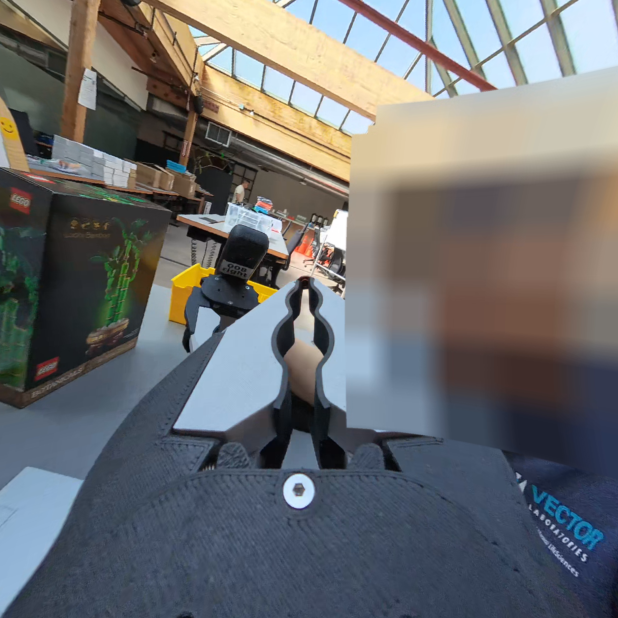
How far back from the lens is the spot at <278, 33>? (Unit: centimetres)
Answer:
about 344.9 cm
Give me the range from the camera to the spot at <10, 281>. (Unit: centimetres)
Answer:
about 27.2 cm
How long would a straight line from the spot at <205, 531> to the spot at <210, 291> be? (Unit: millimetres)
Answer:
about 298 mm
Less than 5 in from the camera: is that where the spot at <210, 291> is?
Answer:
no
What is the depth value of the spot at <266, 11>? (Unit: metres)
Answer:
about 3.352 m
